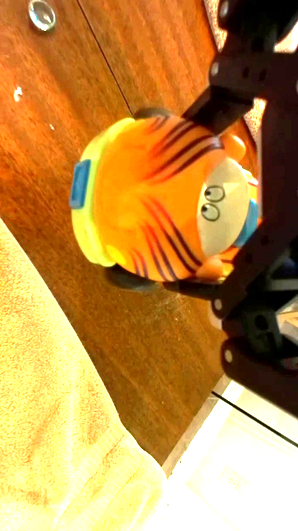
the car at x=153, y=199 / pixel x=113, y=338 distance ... 8.5 inches
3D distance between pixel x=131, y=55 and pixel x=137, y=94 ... 1.2 inches
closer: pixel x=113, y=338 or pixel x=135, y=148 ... Pixel x=135, y=148
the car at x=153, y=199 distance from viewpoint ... 5.1 inches
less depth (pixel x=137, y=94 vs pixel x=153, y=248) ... Pixel x=153, y=248
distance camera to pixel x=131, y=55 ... 10.9 inches
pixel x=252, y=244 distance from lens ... 3.6 inches
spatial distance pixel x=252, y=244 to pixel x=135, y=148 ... 2.8 inches
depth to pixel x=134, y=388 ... 13.4 inches
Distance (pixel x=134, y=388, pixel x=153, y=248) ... 10.0 inches
